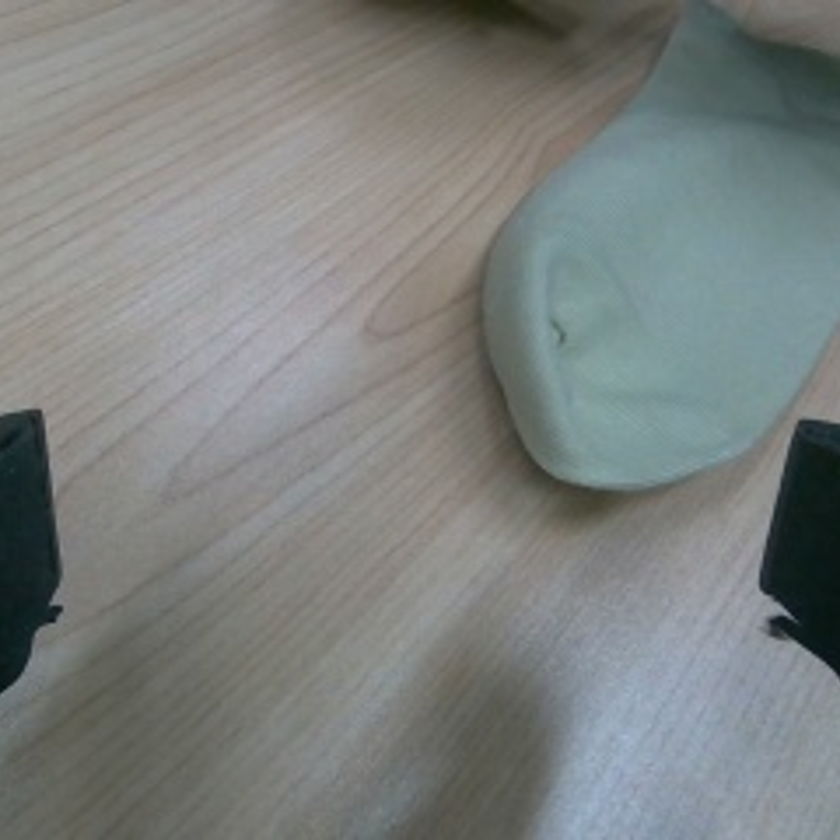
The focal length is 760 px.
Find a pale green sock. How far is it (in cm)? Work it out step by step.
Location: (687, 253)
Edges: (587, 148), (811, 365)
Size in pixels = √((811 − 587)² + (365 − 148)²) = 312 px
Physical size ≈ 7.2 cm
Depth = focal length × physical size / size in pixels = 760 × 7.2 / 312 = 17.5 cm
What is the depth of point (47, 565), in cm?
8.5
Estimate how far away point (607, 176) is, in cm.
17.7
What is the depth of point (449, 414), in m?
0.141
